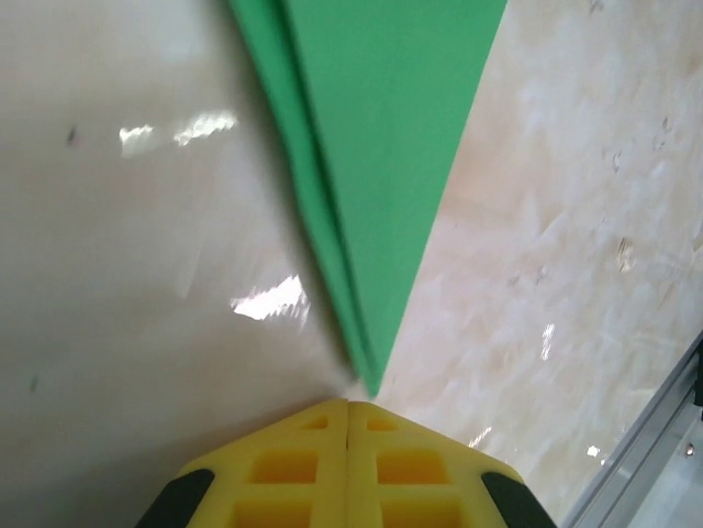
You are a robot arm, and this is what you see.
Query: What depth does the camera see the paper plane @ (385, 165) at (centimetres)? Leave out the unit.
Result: 8.5
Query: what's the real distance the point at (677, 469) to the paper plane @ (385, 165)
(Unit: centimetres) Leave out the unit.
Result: 34.2
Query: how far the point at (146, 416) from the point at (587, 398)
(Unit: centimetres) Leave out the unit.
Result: 17.5
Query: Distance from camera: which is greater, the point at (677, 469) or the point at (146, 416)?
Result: point at (677, 469)
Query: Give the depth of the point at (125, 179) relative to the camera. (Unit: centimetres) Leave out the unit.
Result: 6.2
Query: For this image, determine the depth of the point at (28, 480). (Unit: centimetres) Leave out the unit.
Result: 6.2
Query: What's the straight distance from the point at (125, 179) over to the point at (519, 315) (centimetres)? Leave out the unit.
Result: 11.5
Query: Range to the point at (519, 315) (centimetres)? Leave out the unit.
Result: 13.4
